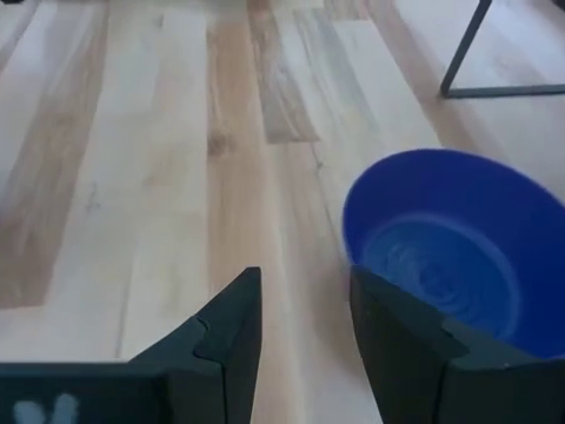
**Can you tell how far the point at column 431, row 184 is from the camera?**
22.3 cm or so.

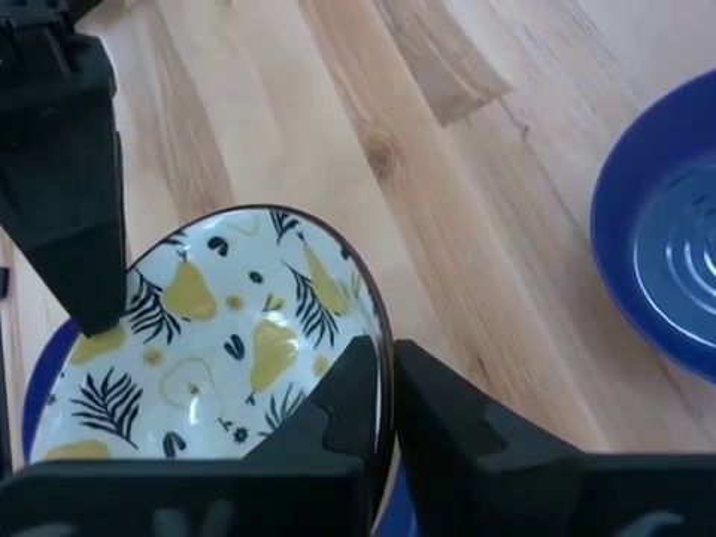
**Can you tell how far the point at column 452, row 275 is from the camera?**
23.7 cm or so.

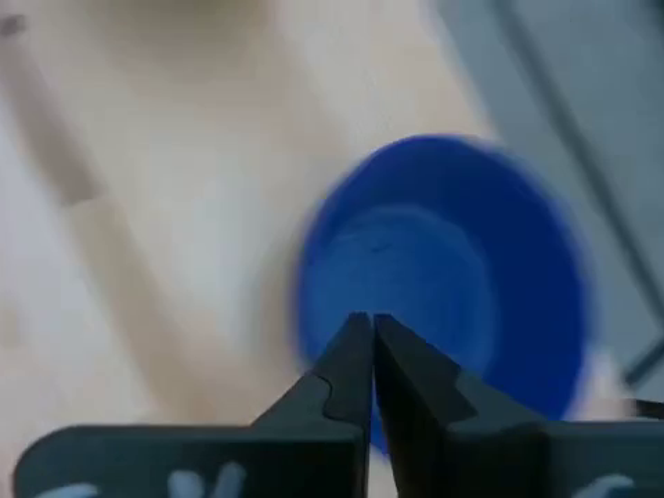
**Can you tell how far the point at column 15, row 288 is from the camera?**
27.8 cm or so.

